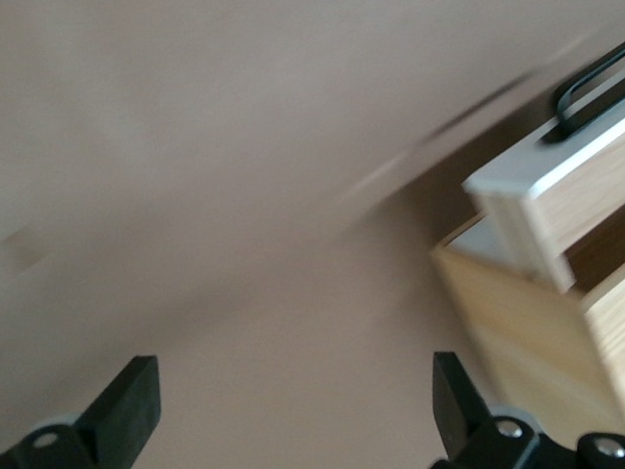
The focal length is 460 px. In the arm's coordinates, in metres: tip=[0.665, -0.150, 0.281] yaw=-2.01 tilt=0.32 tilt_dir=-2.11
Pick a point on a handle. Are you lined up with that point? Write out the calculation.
Handle: at (569, 125)
Going straight down, the gripper lands at: (221, 221)
Gap right in the image ≈ 0.256 m
Gap up in the image ≈ 0.084 m
Image right, in the arm's axes = (cos(yaw), sin(yaw)) = (cos(-2.01), sin(-2.01)) = (-0.425, -0.905)
Image up, in the arm's axes = (-sin(yaw), cos(yaw)) = (0.905, -0.425)
Move = gap right × image right + gap up × image up = 0.256 × (-0.425, -0.905) + 0.084 × (0.905, -0.425) = (-0.033, -0.267) m
New position = tip + move = (0.665, -0.150) + (-0.033, -0.267) = (0.632, -0.417) m
Length of the move = √((-0.033)² + (-0.267)²) = 0.269 m
Lined up (within 0.02 m)? 0.269 ≥ 0.02, so no
